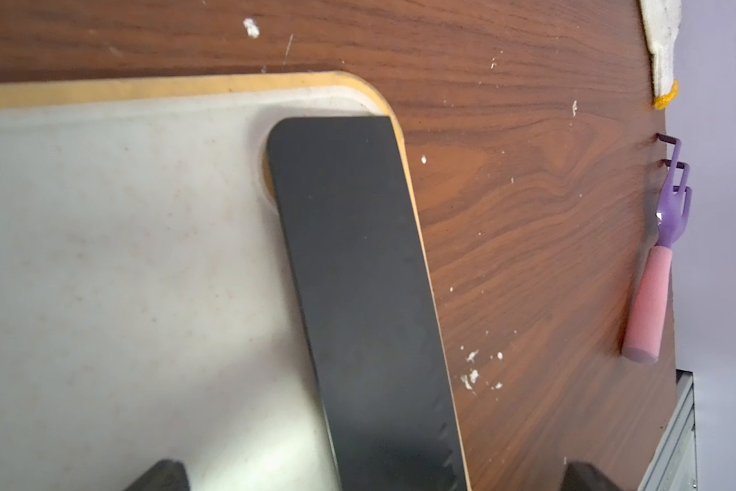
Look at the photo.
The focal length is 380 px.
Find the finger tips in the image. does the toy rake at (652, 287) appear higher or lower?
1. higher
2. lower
1

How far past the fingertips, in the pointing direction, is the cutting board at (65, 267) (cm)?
1.0 cm.

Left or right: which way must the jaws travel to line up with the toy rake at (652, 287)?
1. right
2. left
1

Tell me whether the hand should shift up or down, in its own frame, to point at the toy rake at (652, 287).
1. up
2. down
2

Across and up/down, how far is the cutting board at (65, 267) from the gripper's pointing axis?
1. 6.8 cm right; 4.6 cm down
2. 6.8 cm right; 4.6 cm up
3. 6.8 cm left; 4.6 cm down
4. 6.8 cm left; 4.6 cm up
4

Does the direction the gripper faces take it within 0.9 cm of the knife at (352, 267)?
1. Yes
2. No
2

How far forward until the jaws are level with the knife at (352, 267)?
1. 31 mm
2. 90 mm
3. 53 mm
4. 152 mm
3

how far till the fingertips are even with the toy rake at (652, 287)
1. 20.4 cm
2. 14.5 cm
1

